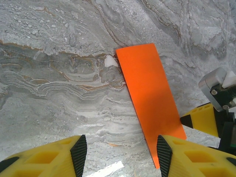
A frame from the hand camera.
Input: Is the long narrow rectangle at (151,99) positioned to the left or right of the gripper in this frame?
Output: right
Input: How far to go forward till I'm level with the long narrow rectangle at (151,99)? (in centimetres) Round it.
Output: 14
